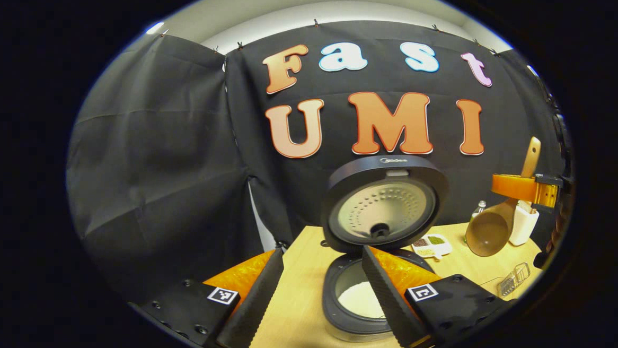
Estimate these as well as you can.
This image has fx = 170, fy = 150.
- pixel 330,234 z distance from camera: 12 inches.
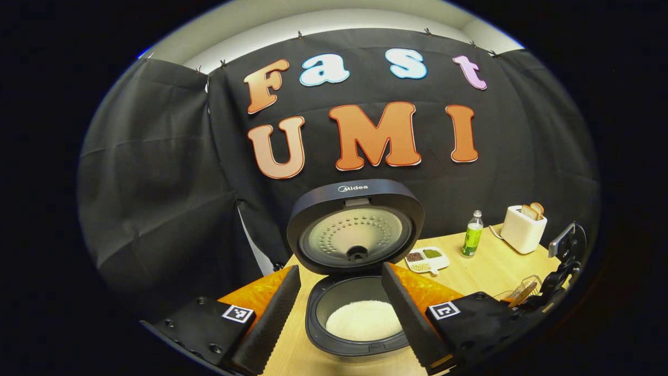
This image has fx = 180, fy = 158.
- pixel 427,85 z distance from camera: 23 inches.
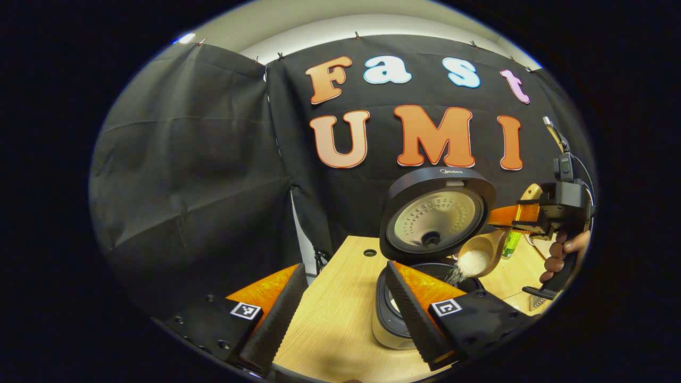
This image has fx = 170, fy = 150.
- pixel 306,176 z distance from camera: 40 inches.
